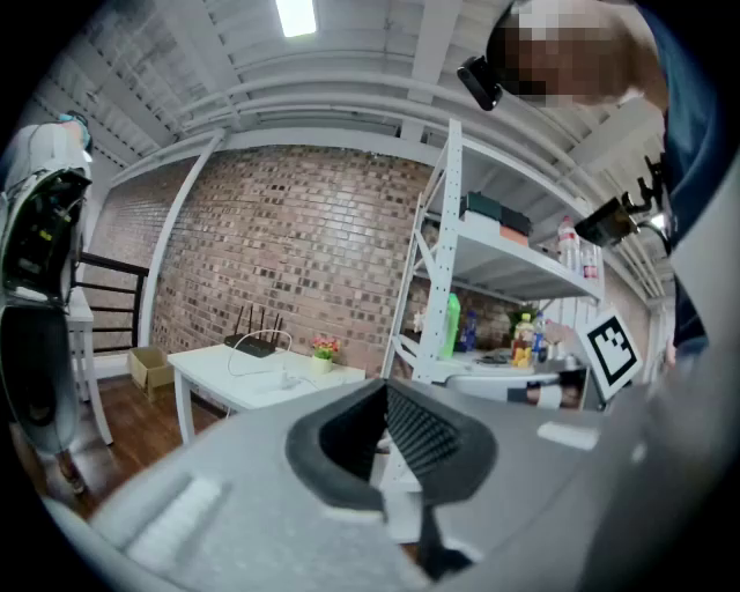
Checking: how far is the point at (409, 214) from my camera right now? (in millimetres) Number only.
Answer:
1107
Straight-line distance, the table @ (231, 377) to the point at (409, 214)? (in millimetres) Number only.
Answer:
1296
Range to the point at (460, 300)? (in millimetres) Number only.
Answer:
1065
